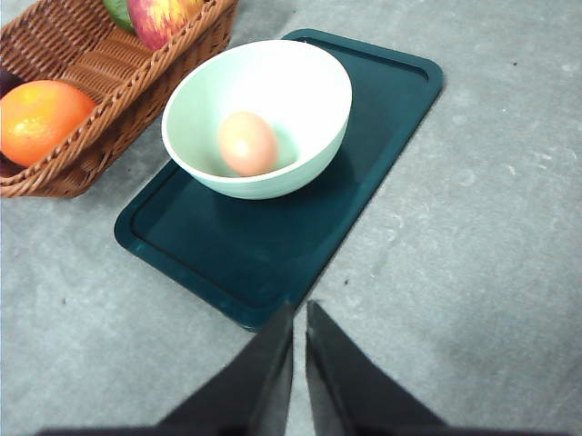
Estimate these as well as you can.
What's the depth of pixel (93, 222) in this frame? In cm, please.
Seen from the camera, pixel (93, 222) lies at a depth of 33.1 centimeters.

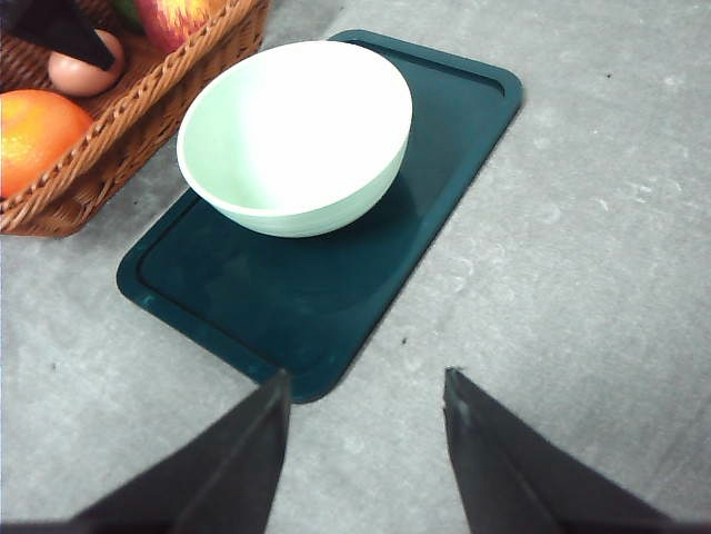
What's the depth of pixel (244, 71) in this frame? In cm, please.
Seen from the camera, pixel (244, 71) lies at a depth of 30.7 centimeters.

